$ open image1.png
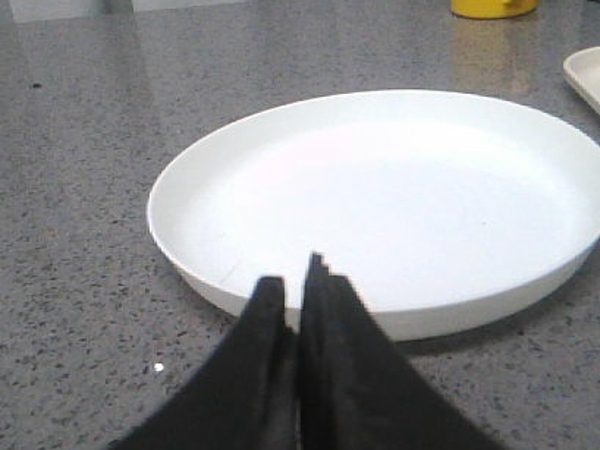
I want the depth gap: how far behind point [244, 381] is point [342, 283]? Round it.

3 cm

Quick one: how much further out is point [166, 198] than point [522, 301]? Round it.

7 cm

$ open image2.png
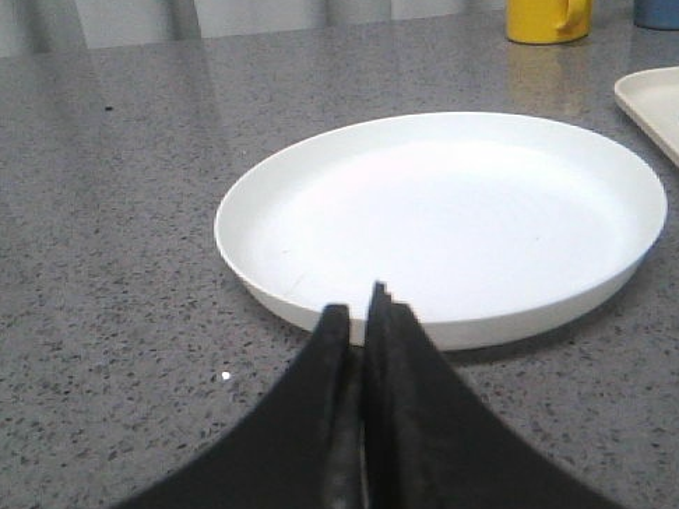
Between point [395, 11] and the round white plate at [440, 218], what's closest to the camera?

The round white plate at [440, 218]

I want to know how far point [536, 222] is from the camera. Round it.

29 cm

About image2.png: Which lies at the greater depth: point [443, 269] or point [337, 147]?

Point [337, 147]

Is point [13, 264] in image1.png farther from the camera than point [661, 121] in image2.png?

Nope

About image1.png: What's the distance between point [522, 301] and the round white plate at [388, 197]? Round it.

10 cm

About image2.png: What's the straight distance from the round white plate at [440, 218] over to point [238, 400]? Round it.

13 cm

